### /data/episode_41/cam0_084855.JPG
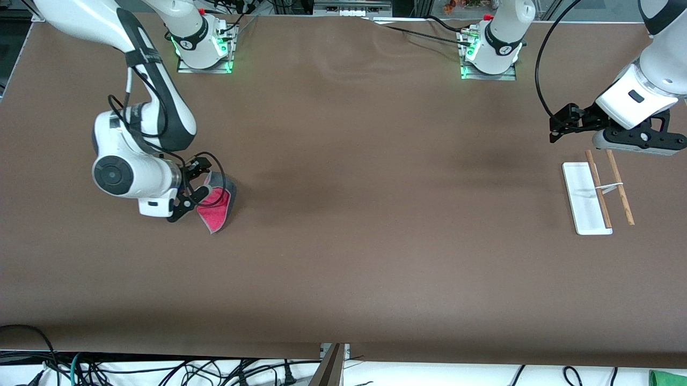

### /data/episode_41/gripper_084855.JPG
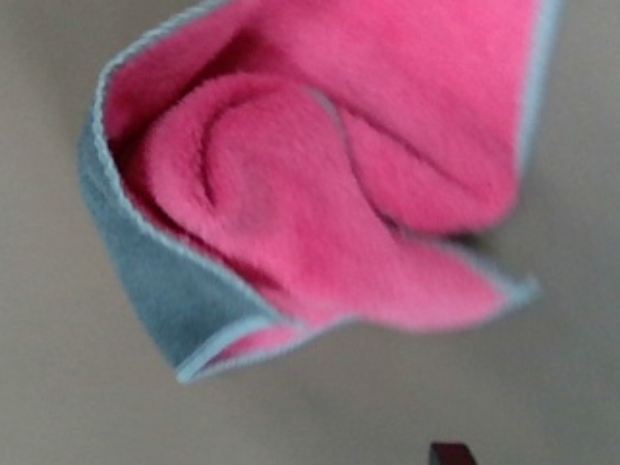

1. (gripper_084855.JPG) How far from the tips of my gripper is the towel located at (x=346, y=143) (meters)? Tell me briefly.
0.100 m from the fingertips.
